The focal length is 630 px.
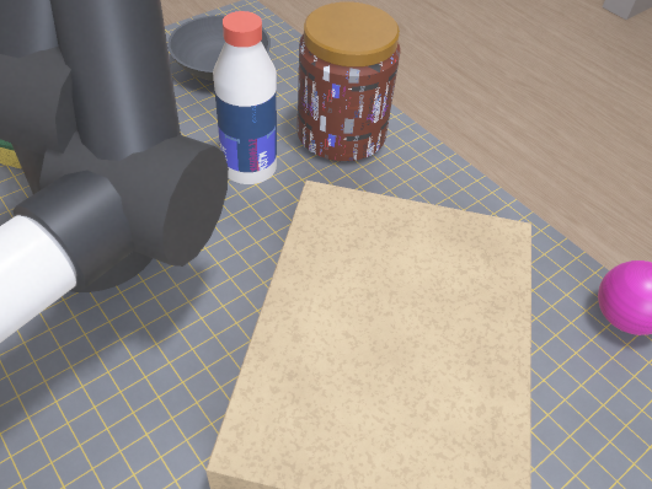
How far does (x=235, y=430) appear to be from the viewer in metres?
0.39

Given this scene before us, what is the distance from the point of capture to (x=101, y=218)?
357 millimetres

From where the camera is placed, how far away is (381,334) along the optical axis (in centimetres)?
43.6

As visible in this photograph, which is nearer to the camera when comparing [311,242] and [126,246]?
[126,246]

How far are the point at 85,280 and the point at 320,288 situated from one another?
16.7 cm

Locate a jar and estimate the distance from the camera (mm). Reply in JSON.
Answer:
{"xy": [346, 80], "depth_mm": 524}

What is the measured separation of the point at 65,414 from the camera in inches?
16.70

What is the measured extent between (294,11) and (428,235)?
5.944 feet

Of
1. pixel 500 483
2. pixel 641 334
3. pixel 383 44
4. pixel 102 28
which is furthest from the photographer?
pixel 383 44

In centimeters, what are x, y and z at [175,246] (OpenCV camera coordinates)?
(-9.3, 0.1, 38.5)

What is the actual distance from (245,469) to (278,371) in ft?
0.22

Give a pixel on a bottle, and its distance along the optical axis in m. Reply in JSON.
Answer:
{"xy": [246, 100], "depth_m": 0.502}

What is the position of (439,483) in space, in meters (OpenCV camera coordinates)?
(0.067, 0.142, 0.373)

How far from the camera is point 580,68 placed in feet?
6.54

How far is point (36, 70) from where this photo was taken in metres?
0.36

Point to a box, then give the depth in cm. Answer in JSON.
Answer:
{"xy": [389, 371], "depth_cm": 41.8}

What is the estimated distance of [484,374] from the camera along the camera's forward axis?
0.42 m

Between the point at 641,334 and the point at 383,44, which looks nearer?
the point at 641,334

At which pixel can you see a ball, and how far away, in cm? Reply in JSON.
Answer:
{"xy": [640, 297], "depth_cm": 45.5}

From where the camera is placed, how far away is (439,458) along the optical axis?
0.38 m

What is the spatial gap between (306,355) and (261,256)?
0.13 m
